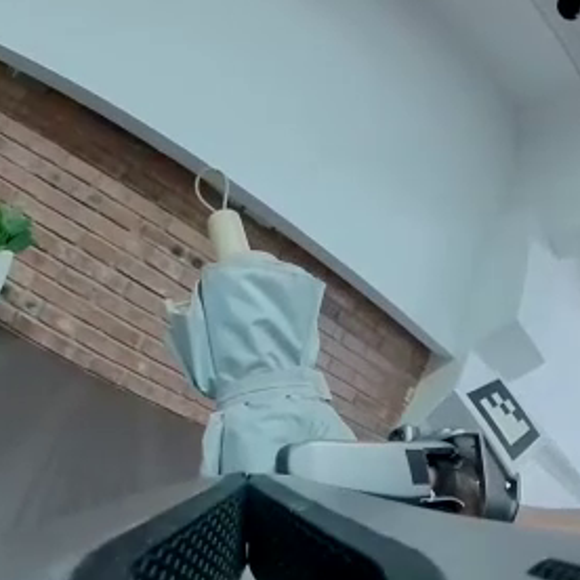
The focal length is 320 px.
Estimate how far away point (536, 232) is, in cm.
110.9
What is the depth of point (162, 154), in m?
0.919
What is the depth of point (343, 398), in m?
1.195
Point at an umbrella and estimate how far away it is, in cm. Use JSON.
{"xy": [255, 341], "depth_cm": 18.2}
